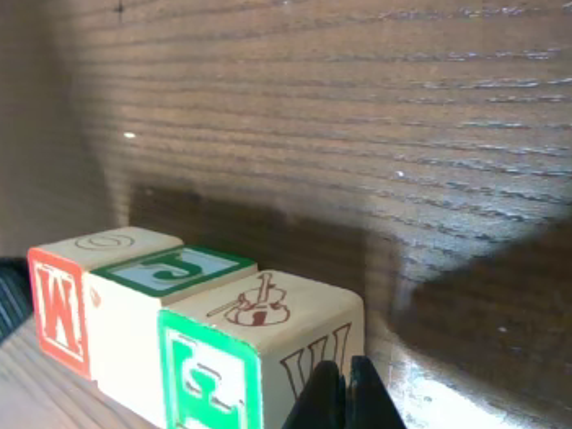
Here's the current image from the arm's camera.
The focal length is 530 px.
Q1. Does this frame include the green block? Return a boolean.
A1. True

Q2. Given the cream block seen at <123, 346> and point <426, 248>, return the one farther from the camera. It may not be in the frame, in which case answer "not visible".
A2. The cream block seen at <123, 346>.

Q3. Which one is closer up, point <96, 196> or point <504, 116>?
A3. Point <504, 116>.

